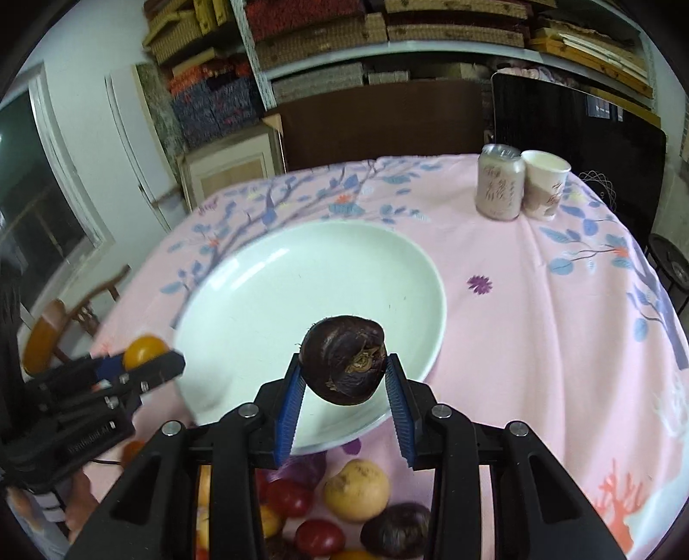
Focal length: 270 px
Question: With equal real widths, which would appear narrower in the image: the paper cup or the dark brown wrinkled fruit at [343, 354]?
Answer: the paper cup

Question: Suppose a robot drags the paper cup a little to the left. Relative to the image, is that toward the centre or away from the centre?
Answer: toward the centre

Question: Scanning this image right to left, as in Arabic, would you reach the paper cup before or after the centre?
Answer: before

